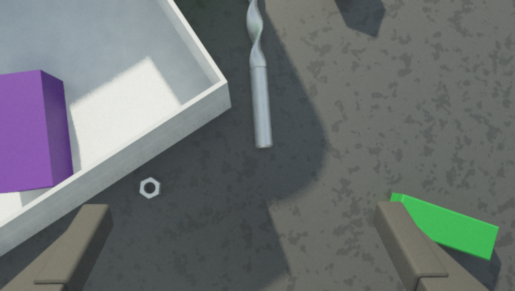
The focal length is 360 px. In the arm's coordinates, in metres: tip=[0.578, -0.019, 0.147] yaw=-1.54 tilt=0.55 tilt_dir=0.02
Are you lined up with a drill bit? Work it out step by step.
Drill bit: at (259, 79)
Spot straight below the gripper: (243, 191)
Offset right in the picture ≈ 0.011 m
Offset up in the picture ≈ 0.080 m
Picture right, in the arm's axes = (cos(yaw), sin(yaw)) = (cos(-1.54), sin(-1.54)) = (0.031, -1.000)
Picture up, in the arm's axes = (-sin(yaw), cos(yaw)) = (1.000, 0.031)
Move = offset right × picture right + offset up × picture up = 0.011 × (0.031, -1.000) + 0.080 × (1.000, 0.031) = (0.080, -0.009) m
Target = tip + move = (0.578, -0.019) + (0.080, -0.009) = (0.658, -0.028) m
Distance to move = √(0.080² + (-0.009)²) = 0.081 m
Lined up (within 0.02 m)? 0.081 ≥ 0.02, so no
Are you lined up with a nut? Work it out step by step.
Nut: at (144, 187)
Spot straight below the gripper: (243, 191)
Offset right in the picture ≈ -0.069 m
Offset up in the picture ≈ 0.004 m
Picture right, in the arm's axes = (cos(yaw), sin(yaw)) = (cos(-1.54), sin(-1.54)) = (0.031, -1.000)
Picture up, in the arm's axes = (-sin(yaw), cos(yaw)) = (1.000, 0.031)
Move = offset right × picture right + offset up × picture up = -0.069 × (0.031, -1.000) + 0.004 × (1.000, 0.031) = (0.002, 0.069) m
Target = tip + move = (0.578, -0.019) + (0.002, 0.069) = (0.580, 0.050) m
Distance to move = √(0.002² + 0.069²) = 0.069 m
Lined up (within 0.02 m)? 0.069 ≥ 0.02, so no
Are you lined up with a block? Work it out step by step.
Block: at (33, 132)
Spot straight below the gripper: (243, 191)
Offset right in the picture ≈ -0.131 m
Offset up in the picture ≈ 0.040 m
Picture right, in the arm's axes = (cos(yaw), sin(yaw)) = (cos(-1.54), sin(-1.54)) = (0.031, -1.000)
Picture up, in the arm's axes = (-sin(yaw), cos(yaw)) = (1.000, 0.031)
Move = offset right × picture right + offset up × picture up = -0.131 × (0.031, -1.000) + 0.040 × (1.000, 0.031) = (0.036, 0.132) m
Target = tip + move = (0.578, -0.019) + (0.036, 0.132) = (0.614, 0.113) m
Distance to move = √(0.036² + 0.132²) = 0.137 m
Lined up (within 0.02 m)? 0.137 ≥ 0.02, so no
